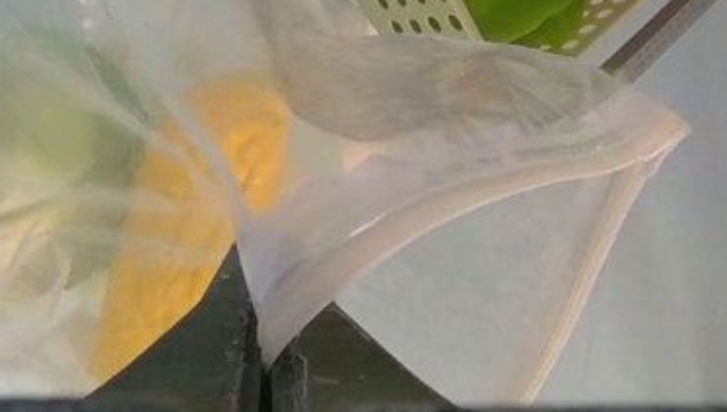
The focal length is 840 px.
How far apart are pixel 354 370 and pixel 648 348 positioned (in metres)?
0.50

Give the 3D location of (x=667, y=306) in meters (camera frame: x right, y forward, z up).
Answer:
(0.192, 0.560, -0.063)

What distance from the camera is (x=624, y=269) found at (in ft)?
1.75

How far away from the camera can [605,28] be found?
44.1 centimetres

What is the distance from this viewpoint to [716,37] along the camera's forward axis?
1.830 feet

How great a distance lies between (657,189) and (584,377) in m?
0.13

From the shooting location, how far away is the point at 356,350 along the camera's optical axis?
0.09 meters

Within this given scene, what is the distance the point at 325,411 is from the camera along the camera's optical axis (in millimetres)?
76

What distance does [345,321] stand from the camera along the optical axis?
0.10m

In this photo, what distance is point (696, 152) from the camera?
56.0cm

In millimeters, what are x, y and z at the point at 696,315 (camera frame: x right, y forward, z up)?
(216, 576, -71)

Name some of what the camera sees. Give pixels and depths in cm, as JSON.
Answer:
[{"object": "zip-top bag", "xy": [92, 125], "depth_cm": 26.6}]

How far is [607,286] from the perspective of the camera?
1.733ft
